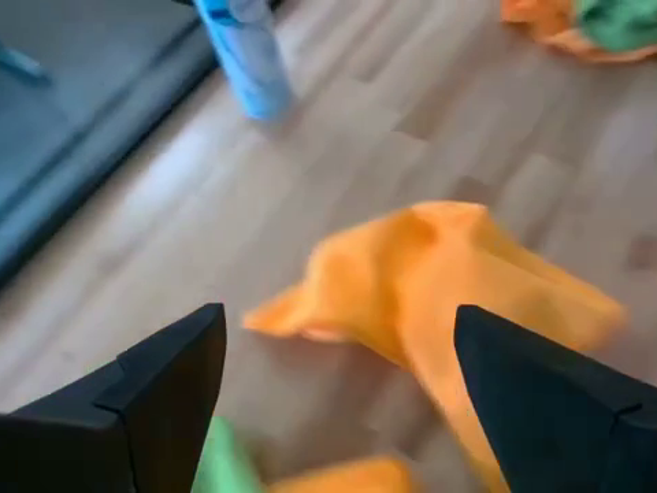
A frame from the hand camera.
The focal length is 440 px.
For this image, determine the depth of the loose orange towel near [453, 288]. A rough figure will do.
30 centimetres
the depth at the surface at [407, 39]? A rough figure will do.
51 centimetres
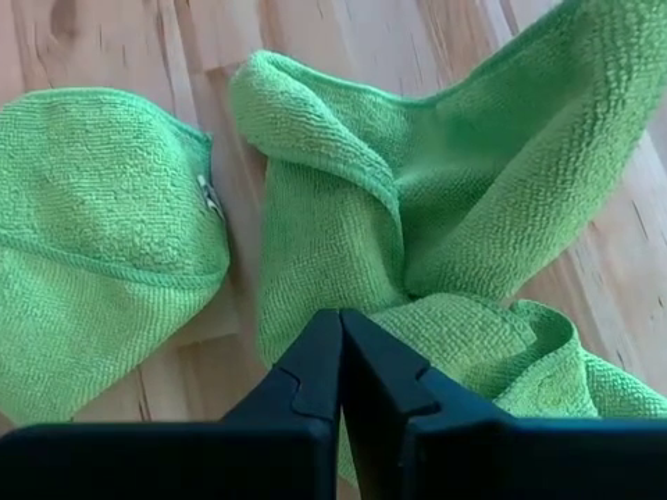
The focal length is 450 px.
For this image, determine the depth of the surface at [166, 240]. A rough figure will do.
18 centimetres
the depth at the bunched green towel near [457, 195]? A rough figure will do.
18 centimetres
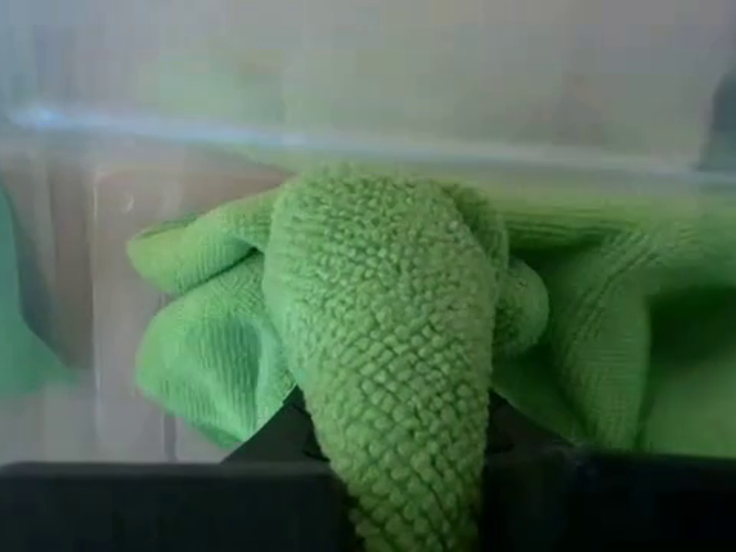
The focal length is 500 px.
For this image, determine the depth of the green towel near [387, 331]. A rough figure will do.
7 centimetres
the depth at the surface at [296, 141]? A rough figure will do.
17 centimetres
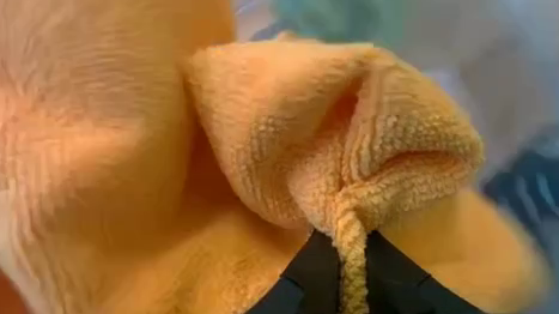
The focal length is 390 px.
For this image, determine the depth of the surface at [286, 22]. A rough figure will do.
27 centimetres
the depth at the surface at [289, 285]? A rough figure will do.
7 centimetres
